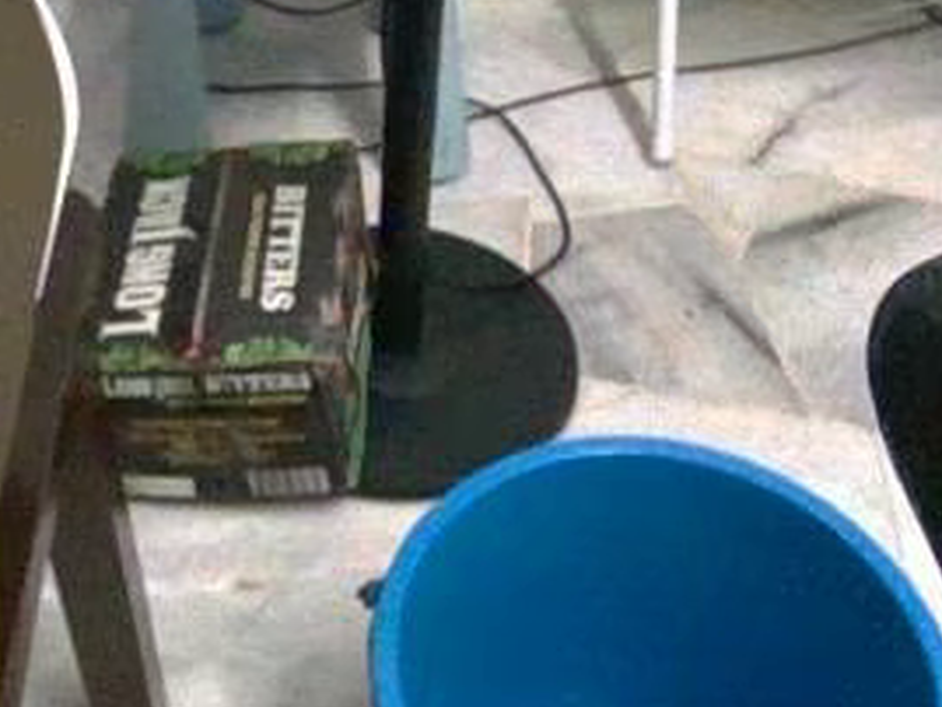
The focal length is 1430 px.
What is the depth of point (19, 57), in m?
0.439
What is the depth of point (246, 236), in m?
0.989
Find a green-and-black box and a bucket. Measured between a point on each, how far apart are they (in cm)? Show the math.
Green-and-black box: at (229, 351), depth ≈ 91.6 cm
Bucket: at (670, 701), depth ≈ 84.4 cm
Offset in the image plane ≈ 33.4 cm
Depth offset = 91.6 - 84.4 = 7.2 cm
Straight-line distance = √(offset in the image plane² + depth offset²) = √(33.4² + 7.2²) = 34.2 cm
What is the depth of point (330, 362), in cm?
91.1
